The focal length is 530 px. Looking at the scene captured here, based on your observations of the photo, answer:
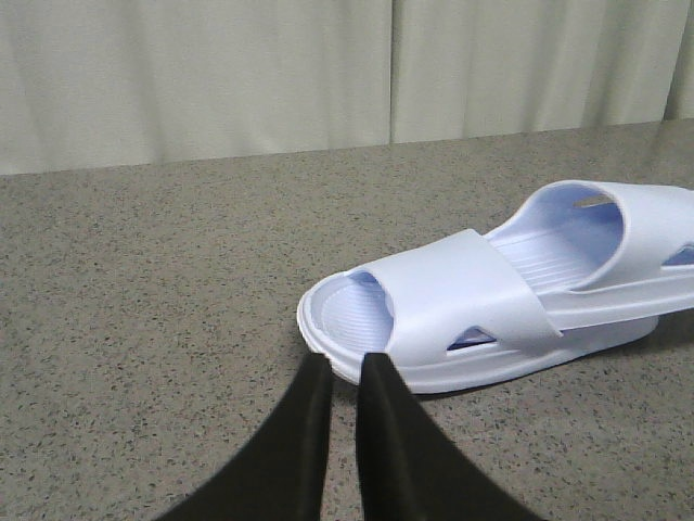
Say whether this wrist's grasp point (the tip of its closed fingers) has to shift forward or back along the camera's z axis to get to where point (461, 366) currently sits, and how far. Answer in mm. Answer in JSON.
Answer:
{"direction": "forward", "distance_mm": 169}

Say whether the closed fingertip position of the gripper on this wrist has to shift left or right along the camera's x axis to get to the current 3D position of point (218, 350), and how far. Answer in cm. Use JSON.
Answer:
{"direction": "left", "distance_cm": 7.8}

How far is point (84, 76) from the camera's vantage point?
489mm

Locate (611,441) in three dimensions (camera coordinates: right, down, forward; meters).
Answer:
(0.136, 0.105, 0.280)

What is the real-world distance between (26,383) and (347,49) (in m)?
0.412

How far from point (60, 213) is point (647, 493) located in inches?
17.93

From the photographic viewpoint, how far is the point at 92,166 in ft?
1.748

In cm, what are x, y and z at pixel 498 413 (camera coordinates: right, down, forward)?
(8.2, 9.4, 29.2)

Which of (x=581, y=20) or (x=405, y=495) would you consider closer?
(x=405, y=495)

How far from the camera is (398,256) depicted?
0.328 m

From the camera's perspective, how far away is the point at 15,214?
1.476 feet

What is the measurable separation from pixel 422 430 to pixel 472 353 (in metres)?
0.213

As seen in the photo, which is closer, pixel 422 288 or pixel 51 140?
pixel 422 288

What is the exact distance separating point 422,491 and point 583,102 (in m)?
0.699

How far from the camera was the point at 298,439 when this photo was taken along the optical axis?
0.256 feet

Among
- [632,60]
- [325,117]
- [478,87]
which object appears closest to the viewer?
[325,117]

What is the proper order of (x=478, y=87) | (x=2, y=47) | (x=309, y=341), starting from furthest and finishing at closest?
1. (x=478, y=87)
2. (x=2, y=47)
3. (x=309, y=341)

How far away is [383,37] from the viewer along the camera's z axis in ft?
1.809

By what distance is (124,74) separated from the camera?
501 mm

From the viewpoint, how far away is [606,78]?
0.683 m

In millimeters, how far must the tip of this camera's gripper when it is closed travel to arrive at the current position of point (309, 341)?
169

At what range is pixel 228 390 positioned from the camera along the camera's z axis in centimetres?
29.8

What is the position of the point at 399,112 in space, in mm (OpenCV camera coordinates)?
(58, -142, 602)

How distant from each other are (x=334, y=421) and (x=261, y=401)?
1.65 inches

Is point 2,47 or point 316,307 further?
point 2,47

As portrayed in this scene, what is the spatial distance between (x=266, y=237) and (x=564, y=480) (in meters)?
0.271

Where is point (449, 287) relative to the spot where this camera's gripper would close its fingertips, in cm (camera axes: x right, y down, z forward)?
(5.6, -0.7, 17.7)
